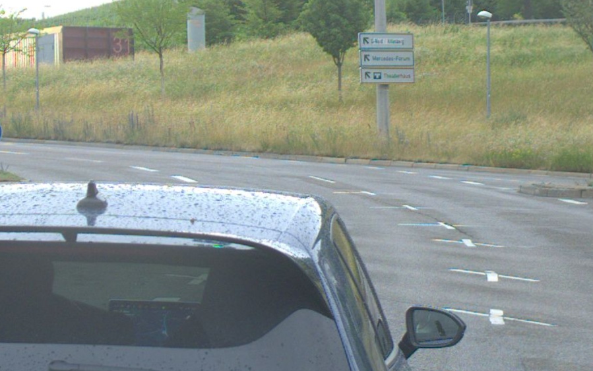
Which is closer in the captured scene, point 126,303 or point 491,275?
point 126,303

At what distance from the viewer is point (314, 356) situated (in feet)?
16.5

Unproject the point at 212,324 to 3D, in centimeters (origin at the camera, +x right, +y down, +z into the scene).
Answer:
(-19, 31, 506)

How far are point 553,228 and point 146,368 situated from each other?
29313mm

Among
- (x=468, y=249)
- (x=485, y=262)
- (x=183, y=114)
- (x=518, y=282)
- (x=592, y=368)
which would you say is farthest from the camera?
(x=183, y=114)

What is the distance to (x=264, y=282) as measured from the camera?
5.11 metres

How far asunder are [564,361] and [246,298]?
40.5 ft

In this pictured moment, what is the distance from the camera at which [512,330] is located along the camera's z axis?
761 inches

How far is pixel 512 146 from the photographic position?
200 ft

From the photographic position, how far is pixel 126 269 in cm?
506

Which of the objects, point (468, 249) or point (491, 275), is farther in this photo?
point (468, 249)

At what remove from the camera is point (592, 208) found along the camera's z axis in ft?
130

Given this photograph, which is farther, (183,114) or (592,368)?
(183,114)

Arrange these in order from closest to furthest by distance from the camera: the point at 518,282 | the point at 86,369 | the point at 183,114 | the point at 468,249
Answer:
the point at 86,369 < the point at 518,282 < the point at 468,249 < the point at 183,114

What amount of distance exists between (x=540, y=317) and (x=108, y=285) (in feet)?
52.6

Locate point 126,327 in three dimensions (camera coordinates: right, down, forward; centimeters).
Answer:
(-38, 31, 498)

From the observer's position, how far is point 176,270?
16.5 ft

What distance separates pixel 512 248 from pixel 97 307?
83.3 ft

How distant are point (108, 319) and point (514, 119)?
70571mm

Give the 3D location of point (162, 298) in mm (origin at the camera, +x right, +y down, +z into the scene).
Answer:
(-303, 253, 5098)

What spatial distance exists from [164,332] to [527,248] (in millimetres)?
25542

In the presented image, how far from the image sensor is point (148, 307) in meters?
4.99

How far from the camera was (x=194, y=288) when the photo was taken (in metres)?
5.09
